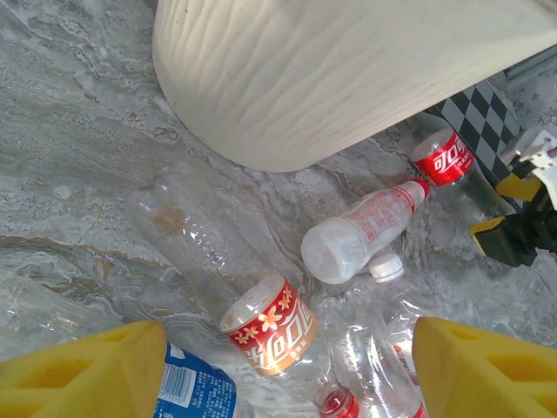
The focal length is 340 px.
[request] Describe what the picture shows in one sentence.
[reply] Several clear plastic bottles, some with red labels and one with a blue label, lie on a grey marbled surface near a cream-coloured container, with yellow gripper fingers at the bottom edge and another gripper at the right.
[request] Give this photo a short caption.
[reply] Empty plastic bottles beside a cream container
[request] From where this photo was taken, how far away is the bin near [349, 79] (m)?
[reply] 0.184 m.
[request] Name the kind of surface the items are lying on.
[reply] Grey marble-patterned surface
